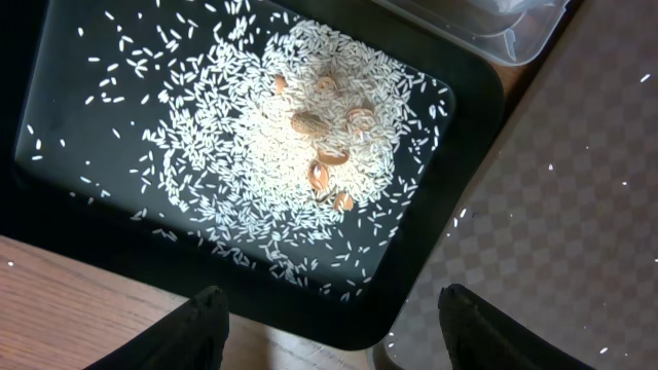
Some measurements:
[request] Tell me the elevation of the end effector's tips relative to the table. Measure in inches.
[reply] Approximately 5.1 inches.
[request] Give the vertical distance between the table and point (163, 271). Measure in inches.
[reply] Approximately 0.9 inches.
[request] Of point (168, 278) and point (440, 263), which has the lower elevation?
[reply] Point (440, 263).
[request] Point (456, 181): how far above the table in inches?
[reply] Approximately 0.8 inches.
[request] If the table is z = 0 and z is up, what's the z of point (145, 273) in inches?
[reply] Approximately 1.2 inches.
